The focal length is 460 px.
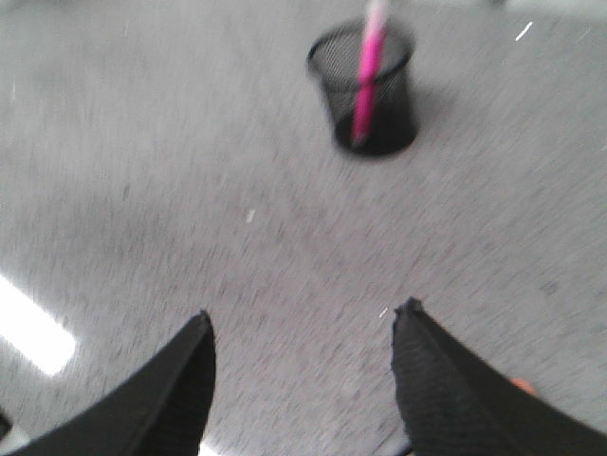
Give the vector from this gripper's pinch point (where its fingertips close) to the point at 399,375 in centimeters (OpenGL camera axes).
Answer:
(2.1, -0.6, 0.6)

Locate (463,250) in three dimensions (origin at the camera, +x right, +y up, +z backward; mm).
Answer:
(118, -24, -353)

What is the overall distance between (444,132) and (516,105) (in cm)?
6.8

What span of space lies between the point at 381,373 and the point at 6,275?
1.200ft

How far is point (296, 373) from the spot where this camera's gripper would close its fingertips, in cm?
22.0

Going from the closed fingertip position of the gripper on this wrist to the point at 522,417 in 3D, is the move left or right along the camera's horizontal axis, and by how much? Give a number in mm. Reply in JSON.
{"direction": "right", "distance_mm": 31}

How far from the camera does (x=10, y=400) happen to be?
36.2 cm

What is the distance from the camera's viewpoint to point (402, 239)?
1.215ft

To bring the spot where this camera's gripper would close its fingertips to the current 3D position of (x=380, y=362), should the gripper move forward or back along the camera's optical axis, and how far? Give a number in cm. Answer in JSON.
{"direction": "forward", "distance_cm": 19.7}

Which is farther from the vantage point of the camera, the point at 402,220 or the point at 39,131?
the point at 39,131

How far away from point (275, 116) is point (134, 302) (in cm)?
23.3

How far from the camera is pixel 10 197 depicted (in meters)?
0.513

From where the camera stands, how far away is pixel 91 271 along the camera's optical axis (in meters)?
0.423

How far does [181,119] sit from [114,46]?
0.802 feet

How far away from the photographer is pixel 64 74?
655mm

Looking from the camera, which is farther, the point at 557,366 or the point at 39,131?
the point at 39,131

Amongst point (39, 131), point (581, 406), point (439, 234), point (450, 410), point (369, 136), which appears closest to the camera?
point (450, 410)

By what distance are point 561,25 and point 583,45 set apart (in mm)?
39

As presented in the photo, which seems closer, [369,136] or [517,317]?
[517,317]

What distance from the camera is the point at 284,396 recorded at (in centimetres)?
31.6

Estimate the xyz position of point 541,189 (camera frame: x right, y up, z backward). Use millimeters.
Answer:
(184, 23, -369)

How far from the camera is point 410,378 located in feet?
0.333

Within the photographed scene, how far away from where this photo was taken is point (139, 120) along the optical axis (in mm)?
540

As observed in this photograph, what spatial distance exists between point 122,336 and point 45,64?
51.2cm

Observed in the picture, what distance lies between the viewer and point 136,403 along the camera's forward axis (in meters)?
0.076

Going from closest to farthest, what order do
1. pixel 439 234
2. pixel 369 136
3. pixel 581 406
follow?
pixel 581 406 < pixel 439 234 < pixel 369 136

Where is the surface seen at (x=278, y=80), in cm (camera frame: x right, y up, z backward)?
(-3.3, 15.7, -52.9)
